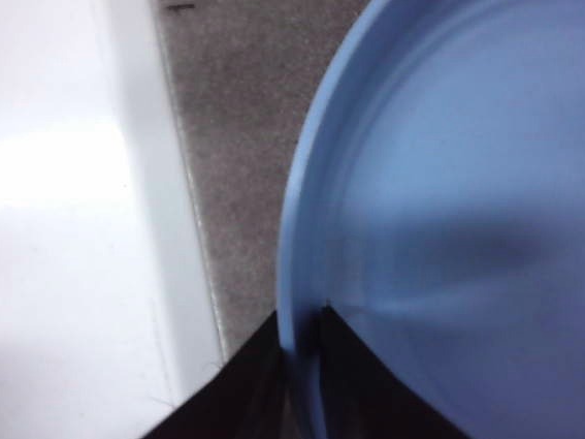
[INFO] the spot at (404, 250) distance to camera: 12.3 centimetres.
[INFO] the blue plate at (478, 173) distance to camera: 12.4 centimetres.
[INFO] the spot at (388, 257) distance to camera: 12.3 centimetres.
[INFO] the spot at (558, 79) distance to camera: 12.3 centimetres.
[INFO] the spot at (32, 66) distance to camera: 14.9 centimetres.
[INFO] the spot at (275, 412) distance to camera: 10.0 centimetres.
